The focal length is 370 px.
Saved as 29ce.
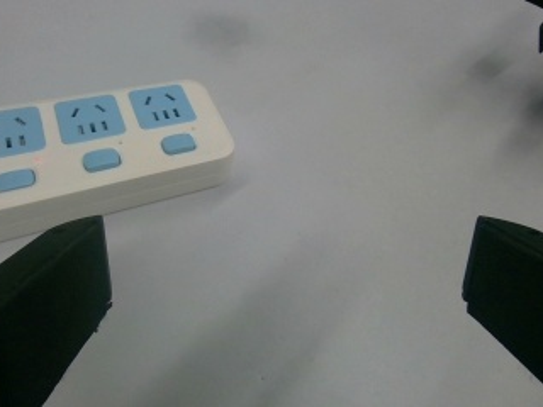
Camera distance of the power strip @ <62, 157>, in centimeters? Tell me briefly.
18.6 cm, roughly.
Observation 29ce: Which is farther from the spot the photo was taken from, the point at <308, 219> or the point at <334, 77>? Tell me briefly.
The point at <334, 77>, I'd say.
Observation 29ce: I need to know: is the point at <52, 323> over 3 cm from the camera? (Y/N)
Y
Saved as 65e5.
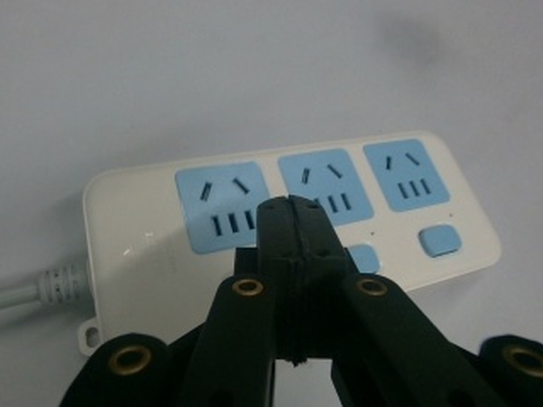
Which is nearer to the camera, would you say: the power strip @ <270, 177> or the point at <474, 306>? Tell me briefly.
The power strip @ <270, 177>, I think.
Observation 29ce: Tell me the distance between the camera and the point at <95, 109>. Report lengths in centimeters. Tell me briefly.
Looks like 20.8 cm.
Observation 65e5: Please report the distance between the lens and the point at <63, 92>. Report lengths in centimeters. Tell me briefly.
17.3 cm.
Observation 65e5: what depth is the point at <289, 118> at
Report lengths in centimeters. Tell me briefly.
20.4 cm from the camera.
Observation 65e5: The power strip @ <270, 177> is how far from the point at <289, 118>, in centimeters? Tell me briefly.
roughly 6.8 cm
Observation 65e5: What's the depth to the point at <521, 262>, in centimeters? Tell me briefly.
20.6 cm from the camera.
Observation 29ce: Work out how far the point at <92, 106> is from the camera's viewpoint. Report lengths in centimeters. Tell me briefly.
Somewhere near 20.9 cm.
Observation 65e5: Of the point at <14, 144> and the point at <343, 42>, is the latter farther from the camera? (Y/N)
Y
